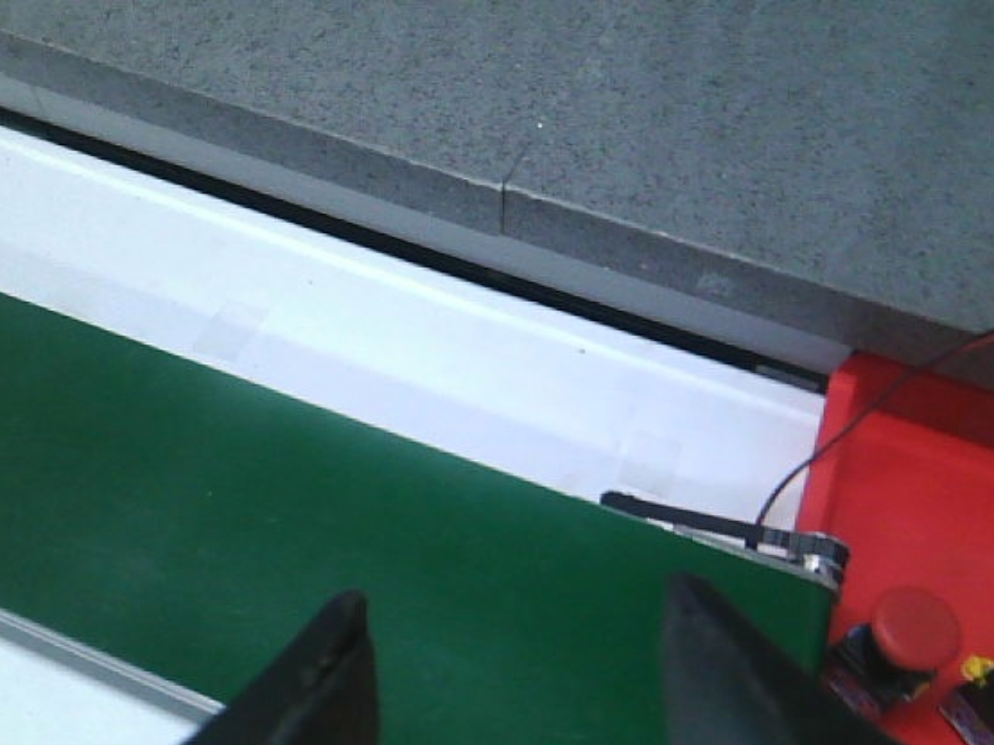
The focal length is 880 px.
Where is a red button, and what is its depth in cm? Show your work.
Position in the image: (914, 623)
Opposite edges: (872, 629), (959, 629)
Size in the image = 959 - 872 = 87 px
True size: about 3.5 cm
Depth = focal length * true size / size in the image = 880 * 3.5 / 87 = 35.4 cm
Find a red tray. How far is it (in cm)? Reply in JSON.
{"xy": [953, 494], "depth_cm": 50.2}
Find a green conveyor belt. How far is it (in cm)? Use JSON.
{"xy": [148, 503], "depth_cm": 41.4}
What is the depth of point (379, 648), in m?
0.38
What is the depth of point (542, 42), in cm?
57.7
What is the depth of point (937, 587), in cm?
46.8
